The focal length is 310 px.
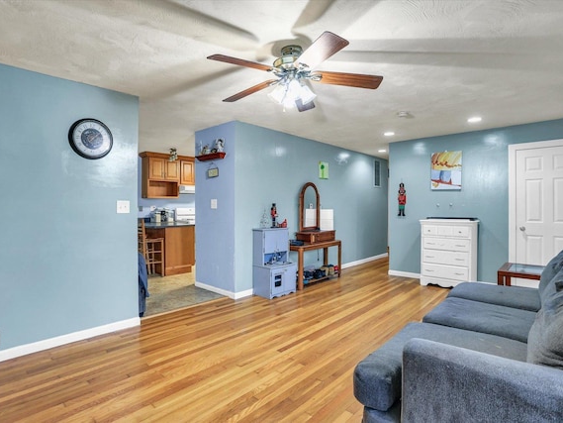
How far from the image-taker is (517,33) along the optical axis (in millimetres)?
2141

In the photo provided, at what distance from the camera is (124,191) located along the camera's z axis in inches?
125

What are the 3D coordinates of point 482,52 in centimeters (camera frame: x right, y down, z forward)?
(151, -120, 240)

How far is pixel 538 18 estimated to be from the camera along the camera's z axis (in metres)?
1.97

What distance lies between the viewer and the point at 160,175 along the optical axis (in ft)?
22.8

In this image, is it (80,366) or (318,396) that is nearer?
(318,396)

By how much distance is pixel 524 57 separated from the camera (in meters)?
2.51

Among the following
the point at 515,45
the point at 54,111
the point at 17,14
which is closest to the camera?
the point at 17,14

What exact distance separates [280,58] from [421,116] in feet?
8.61

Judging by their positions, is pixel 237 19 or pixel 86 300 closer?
pixel 237 19

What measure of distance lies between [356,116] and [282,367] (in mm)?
3093

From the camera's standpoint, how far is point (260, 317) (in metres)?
3.51

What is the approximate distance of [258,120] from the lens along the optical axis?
4.18m

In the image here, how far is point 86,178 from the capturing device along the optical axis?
2.92m

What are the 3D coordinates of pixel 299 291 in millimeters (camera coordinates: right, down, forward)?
(258, 1175, 4610)

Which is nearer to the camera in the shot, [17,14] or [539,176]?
[17,14]

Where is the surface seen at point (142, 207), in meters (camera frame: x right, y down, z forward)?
(-3.13, -0.09, 7.01)

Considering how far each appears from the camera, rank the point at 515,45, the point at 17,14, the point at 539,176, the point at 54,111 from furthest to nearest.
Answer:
the point at 539,176 > the point at 54,111 > the point at 515,45 > the point at 17,14

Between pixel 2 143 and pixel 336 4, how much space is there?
275 centimetres

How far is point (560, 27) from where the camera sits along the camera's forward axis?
6.81 feet

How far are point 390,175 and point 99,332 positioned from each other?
5.10 meters

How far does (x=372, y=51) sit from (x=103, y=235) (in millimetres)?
2897

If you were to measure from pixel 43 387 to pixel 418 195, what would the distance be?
5.46 m
